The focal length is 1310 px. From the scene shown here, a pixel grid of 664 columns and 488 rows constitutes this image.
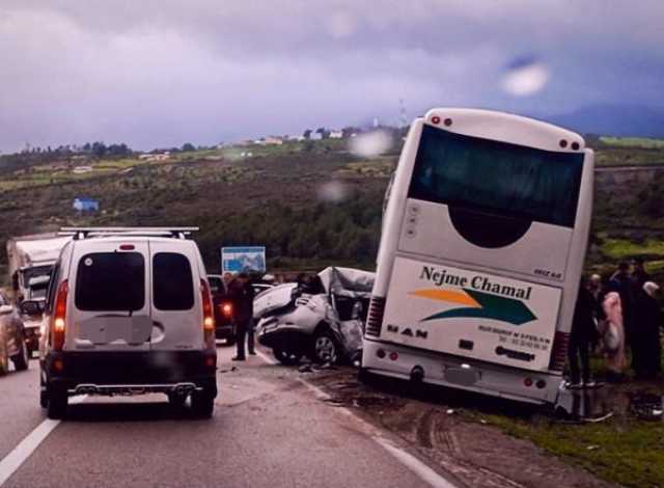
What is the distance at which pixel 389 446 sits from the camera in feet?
40.8

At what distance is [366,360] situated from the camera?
1673 centimetres

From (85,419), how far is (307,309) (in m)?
9.52

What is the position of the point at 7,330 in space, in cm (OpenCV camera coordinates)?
(-580, 155, 2352)

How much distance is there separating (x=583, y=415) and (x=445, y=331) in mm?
2154

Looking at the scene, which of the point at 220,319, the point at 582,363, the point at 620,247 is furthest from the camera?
the point at 620,247

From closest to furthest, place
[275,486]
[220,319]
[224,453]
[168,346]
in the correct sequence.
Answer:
1. [275,486]
2. [224,453]
3. [168,346]
4. [220,319]

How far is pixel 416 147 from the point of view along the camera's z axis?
1644 centimetres

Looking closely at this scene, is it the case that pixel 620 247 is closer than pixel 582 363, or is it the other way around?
pixel 582 363

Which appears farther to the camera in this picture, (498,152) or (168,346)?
(498,152)

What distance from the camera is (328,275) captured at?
2448 centimetres

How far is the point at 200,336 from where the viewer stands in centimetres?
1414

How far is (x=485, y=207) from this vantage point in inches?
648

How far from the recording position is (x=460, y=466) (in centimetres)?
1127

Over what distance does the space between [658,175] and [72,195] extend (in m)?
38.2

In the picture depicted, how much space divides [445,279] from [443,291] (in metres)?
0.15

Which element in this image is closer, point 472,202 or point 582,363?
point 472,202

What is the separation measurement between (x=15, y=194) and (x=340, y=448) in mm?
68338

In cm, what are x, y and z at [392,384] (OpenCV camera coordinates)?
(81, 187, 1748)

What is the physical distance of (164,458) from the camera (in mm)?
11508

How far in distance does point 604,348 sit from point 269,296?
8.00 meters

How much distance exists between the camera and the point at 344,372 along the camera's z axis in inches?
872

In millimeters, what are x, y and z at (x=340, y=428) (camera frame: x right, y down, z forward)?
(94, 1966, 14023)
